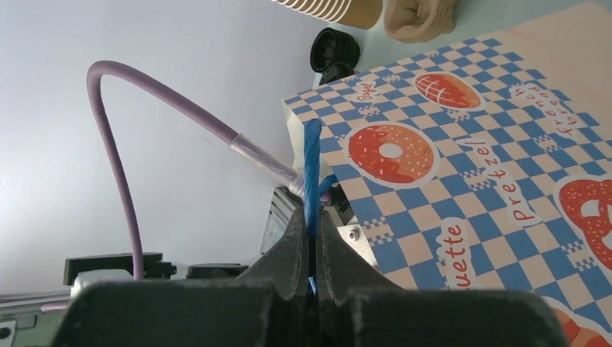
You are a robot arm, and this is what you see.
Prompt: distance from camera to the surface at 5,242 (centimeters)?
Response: 69.8

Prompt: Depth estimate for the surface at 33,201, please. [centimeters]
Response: 69.4

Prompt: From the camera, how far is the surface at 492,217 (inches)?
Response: 6.8

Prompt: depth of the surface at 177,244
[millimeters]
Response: 877

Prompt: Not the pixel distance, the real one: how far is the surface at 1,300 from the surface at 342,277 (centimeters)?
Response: 94.9

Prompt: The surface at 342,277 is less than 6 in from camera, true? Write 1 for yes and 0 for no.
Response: 1

